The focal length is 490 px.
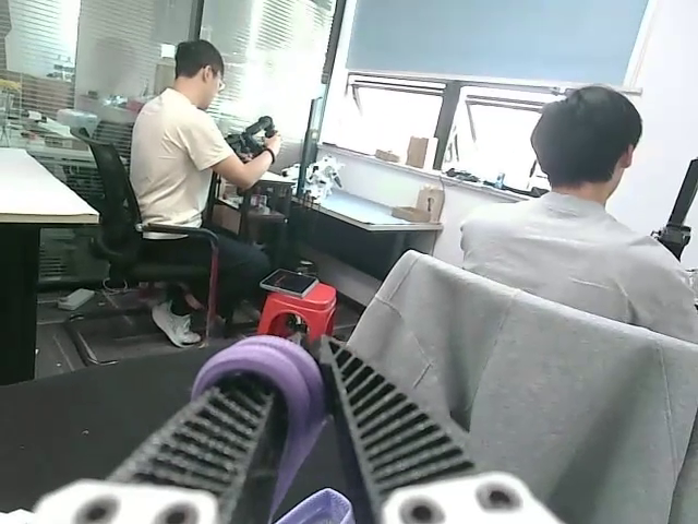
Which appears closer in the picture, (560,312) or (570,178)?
(560,312)

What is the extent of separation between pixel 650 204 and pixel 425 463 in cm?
234.8

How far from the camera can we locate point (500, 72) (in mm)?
2564

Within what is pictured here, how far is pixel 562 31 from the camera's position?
2.336 m

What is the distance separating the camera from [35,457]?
1.650ft

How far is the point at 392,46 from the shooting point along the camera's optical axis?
3050 mm

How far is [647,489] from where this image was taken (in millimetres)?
671

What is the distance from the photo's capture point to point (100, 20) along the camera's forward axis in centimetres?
240.6

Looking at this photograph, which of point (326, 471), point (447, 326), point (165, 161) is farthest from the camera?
point (165, 161)

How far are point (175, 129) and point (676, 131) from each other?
200.0 cm

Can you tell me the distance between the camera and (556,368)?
70.2 cm

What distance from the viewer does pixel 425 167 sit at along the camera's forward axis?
2930 millimetres

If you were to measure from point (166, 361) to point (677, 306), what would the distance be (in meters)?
0.815

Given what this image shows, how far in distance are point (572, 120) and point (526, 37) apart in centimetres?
179.2

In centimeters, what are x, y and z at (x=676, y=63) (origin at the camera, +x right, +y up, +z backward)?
(130.0, 80.7, -199.9)

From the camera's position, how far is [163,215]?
1.970 meters

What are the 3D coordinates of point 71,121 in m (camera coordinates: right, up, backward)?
(-1.413, 0.694, -2.437)

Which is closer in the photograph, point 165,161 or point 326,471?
point 326,471

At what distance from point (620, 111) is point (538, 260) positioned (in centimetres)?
31.8

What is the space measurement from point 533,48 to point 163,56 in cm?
190.9

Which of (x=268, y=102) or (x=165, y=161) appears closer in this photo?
(x=165, y=161)

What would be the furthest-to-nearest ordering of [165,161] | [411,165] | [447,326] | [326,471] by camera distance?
[411,165] > [165,161] > [447,326] > [326,471]

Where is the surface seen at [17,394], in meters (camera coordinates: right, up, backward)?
(-0.404, -0.157, -0.585)
